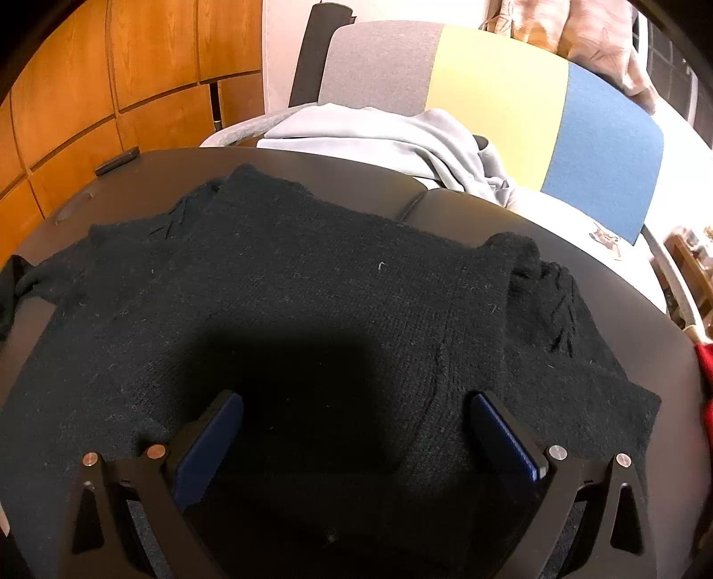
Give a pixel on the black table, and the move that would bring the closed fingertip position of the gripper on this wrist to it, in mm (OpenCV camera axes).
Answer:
(347, 171), offset (-11, -206, 171)

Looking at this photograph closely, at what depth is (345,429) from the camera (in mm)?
95

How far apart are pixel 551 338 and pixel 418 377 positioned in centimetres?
9.0

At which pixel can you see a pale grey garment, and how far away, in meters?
(378, 138), 0.522 meters

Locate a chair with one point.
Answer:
(498,89)

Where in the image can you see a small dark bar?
[118,161]

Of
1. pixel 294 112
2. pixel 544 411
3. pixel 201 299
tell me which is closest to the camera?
pixel 544 411

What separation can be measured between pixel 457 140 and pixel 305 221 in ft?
1.91

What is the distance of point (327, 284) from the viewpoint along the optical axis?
0.427 ft

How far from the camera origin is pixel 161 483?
0.144 feet

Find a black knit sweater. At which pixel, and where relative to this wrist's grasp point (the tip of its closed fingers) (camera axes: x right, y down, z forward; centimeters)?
[312,285], offset (-2.2, -4.9, 0.1)

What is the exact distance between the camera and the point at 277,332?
11.6 centimetres

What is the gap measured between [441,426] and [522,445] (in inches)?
1.33

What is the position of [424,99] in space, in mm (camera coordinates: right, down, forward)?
(198, -609, 597)

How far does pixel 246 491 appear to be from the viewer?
77mm

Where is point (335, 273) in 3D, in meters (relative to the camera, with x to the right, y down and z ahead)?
(-0.010, -0.019, 0.134)

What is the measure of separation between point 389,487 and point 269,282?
0.346 ft

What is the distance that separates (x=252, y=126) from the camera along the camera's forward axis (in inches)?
22.67

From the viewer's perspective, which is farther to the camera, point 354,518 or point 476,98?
point 476,98

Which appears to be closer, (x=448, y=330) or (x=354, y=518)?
(x=354, y=518)

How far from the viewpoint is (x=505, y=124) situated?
52.9 centimetres

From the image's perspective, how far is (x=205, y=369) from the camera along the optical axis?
0.10 m
